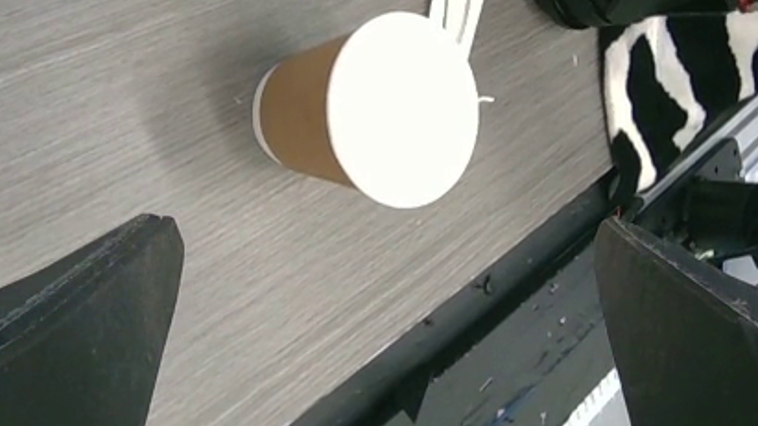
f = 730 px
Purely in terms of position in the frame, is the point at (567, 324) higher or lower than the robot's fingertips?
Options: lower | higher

lower

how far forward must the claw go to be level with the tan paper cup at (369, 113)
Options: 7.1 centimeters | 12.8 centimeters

12.8 centimeters

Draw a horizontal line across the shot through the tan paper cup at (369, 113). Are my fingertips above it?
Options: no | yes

no

